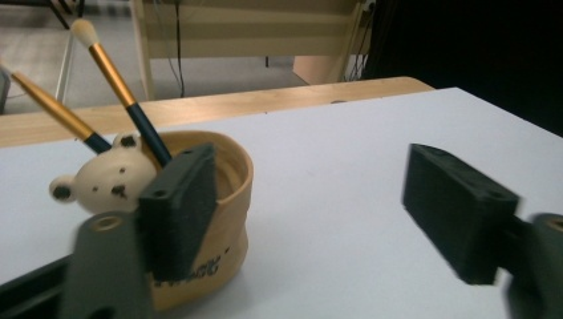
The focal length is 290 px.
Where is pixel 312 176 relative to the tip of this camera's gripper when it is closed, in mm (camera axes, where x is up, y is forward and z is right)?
(-10, 162, 21)

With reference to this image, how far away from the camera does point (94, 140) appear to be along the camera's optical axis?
0.434ft

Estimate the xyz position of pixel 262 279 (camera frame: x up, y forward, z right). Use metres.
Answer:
(-0.077, 0.183, -0.011)

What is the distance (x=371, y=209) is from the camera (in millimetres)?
248

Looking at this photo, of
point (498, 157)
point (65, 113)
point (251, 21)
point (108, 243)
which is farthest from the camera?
point (251, 21)

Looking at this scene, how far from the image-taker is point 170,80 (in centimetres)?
197.7

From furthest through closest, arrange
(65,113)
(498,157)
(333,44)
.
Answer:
(333,44) → (498,157) → (65,113)

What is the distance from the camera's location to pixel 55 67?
194.3cm

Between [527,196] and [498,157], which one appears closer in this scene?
[527,196]

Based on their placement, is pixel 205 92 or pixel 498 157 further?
pixel 205 92

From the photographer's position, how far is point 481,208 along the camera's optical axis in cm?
6.7

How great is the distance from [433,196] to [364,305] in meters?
0.12

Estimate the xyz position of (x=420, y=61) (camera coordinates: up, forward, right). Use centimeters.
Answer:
(41.2, 121.5, 59.7)

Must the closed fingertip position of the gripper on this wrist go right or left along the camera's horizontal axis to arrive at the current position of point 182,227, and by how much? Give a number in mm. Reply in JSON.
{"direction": "left", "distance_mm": 35}

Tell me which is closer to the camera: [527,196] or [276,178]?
[276,178]

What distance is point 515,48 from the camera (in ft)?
2.79

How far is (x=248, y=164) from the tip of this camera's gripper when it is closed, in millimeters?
49

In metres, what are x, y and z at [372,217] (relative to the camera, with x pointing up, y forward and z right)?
(-0.049, 0.241, 0.078)

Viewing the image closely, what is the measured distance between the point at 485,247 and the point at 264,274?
14.2 centimetres

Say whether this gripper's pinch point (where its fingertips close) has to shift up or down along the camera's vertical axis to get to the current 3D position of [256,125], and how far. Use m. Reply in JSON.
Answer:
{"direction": "up", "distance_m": 0.045}

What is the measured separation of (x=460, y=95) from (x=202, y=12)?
4.005ft

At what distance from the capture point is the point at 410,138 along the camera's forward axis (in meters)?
0.35

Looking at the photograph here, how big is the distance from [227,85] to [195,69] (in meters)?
0.35

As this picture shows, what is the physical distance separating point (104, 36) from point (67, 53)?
0.50 m

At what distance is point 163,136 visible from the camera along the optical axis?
16.7 cm

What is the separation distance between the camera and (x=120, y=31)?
2711mm

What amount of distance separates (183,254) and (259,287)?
122 millimetres
